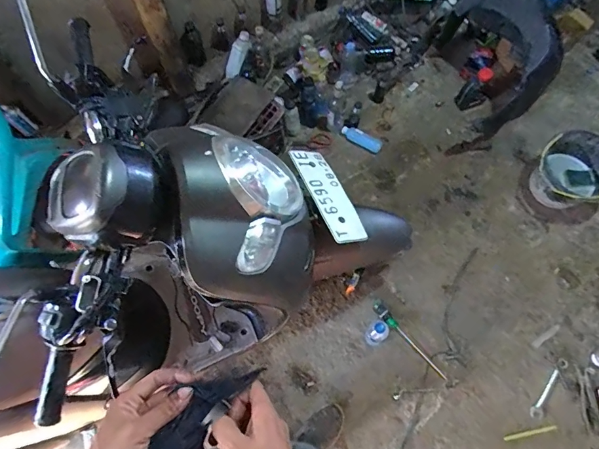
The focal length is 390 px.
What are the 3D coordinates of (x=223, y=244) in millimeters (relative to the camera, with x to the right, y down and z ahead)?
(-139, 36, 713)

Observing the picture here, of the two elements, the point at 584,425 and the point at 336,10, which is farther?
the point at 336,10

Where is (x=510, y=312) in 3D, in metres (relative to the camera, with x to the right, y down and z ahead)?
(0.802, 0.335, 1.492)

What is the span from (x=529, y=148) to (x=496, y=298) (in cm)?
67.1

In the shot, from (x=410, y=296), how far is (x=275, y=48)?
3.995ft

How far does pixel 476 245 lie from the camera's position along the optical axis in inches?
59.78

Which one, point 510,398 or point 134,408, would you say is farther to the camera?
point 510,398

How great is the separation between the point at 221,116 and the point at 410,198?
817 mm

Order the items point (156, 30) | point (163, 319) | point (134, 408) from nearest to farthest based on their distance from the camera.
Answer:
point (134, 408)
point (163, 319)
point (156, 30)

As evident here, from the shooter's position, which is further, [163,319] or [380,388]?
[380,388]

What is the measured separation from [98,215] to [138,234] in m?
0.064

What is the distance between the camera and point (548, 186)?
142.5cm

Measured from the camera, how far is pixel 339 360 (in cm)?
143.3

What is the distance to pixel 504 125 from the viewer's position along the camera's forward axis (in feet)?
5.433

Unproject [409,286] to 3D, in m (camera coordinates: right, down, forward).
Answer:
(0.419, 0.236, 1.499)

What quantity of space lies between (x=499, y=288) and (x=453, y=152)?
590 mm

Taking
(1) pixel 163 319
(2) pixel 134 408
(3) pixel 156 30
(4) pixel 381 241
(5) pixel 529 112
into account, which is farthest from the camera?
(5) pixel 529 112

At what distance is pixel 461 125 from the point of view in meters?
1.683

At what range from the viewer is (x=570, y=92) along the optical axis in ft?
5.909

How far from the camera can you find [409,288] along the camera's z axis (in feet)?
4.905

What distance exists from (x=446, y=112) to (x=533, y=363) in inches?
41.54

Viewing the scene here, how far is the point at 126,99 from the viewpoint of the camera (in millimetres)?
650

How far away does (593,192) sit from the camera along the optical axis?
59.76 inches
